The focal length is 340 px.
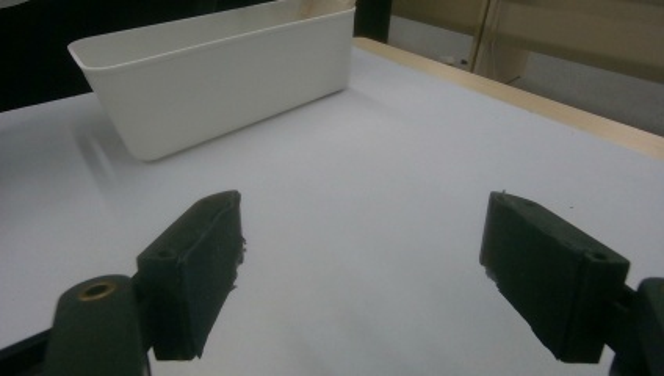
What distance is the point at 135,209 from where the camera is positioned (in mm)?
268

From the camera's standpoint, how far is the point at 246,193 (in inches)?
11.05

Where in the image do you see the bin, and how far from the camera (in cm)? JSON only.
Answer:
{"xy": [220, 80], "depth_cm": 31.1}

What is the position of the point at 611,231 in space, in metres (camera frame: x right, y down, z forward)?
(0.201, 0.031, 0.243)

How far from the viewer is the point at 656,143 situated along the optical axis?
355 millimetres

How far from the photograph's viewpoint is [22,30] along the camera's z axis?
448 mm

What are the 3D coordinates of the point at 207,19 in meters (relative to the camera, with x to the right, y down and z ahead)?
(-0.141, -0.192, 0.385)

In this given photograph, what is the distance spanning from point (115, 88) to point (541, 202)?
0.346 meters

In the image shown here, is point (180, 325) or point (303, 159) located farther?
point (303, 159)

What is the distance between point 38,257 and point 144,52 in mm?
226

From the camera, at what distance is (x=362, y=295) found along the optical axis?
0.209 metres

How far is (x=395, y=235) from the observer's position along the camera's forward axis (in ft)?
0.800

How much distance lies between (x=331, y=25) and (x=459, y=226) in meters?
0.244

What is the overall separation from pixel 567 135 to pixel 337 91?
250 millimetres

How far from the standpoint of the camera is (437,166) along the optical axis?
30.3 cm

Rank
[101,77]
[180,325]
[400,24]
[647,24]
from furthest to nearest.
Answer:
[400,24], [647,24], [101,77], [180,325]

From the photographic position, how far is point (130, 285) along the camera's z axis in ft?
0.197

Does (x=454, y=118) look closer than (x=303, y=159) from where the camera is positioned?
No
